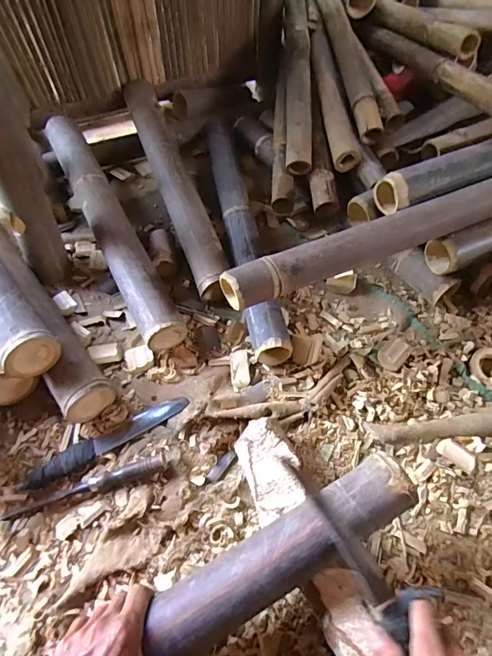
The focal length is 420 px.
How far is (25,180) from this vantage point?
26.59 inches

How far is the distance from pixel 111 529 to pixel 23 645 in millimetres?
149

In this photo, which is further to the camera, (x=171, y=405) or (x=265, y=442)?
(x=171, y=405)

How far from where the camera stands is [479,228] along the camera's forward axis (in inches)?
27.61

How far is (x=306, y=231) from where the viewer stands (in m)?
0.886

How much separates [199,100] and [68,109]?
322mm

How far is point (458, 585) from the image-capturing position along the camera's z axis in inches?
21.02

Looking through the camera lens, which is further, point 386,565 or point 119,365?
point 119,365

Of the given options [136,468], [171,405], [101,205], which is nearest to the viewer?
[136,468]

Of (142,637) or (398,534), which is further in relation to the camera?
(398,534)

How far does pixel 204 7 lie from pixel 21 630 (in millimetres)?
1180

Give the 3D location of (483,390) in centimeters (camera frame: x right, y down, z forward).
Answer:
(37.5, 9.8, 66.3)

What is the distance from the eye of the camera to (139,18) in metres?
0.902

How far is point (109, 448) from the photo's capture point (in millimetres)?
636

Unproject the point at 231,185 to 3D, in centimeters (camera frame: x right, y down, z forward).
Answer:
(-2.9, -29.9, 87.9)

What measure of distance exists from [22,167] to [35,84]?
41.9 cm

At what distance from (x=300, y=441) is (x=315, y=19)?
952 millimetres

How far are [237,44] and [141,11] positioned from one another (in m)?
0.241

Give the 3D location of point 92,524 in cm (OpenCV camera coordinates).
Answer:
(-21.2, 27.2, 58.1)

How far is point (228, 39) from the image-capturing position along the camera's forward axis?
1007 millimetres

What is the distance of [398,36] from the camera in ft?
2.964

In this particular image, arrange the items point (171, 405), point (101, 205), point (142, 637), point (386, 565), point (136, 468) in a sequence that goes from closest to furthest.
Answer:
point (142, 637), point (386, 565), point (136, 468), point (171, 405), point (101, 205)

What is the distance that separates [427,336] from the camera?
2.408 ft
